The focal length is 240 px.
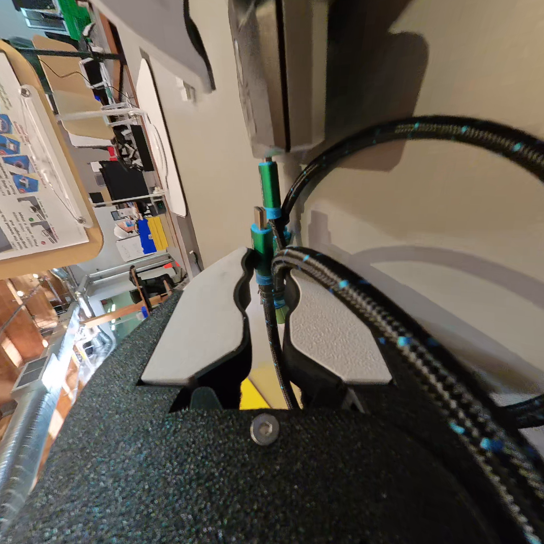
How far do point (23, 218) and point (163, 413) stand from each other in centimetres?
53.2

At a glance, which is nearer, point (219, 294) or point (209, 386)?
point (209, 386)

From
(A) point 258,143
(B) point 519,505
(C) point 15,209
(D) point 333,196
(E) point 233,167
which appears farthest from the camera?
(C) point 15,209

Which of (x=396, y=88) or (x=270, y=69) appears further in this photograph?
(x=396, y=88)

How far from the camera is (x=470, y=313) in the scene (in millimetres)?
89

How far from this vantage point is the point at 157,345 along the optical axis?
72 mm

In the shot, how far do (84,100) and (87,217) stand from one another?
5.198ft

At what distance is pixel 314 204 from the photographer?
140mm

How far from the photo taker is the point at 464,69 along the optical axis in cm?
6.9

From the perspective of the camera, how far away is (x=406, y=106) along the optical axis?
0.277 ft

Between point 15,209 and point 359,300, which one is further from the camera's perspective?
point 15,209

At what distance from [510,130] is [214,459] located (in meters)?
0.108

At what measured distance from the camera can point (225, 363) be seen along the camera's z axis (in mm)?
68

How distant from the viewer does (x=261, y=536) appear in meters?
0.038

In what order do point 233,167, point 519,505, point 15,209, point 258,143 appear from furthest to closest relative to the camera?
point 15,209, point 233,167, point 258,143, point 519,505

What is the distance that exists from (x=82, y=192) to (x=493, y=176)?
53.9cm

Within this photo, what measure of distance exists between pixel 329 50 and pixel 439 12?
44mm

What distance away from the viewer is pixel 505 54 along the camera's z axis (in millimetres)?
62

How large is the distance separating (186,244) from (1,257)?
302mm

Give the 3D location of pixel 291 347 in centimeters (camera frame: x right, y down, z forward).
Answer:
(0.6, 2.3, 7.2)

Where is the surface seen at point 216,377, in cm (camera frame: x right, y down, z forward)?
(-1.6, 3.0, 6.7)

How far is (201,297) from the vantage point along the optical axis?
0.296 ft

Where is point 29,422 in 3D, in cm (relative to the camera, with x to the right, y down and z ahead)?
(-287.8, 178.6, 279.4)
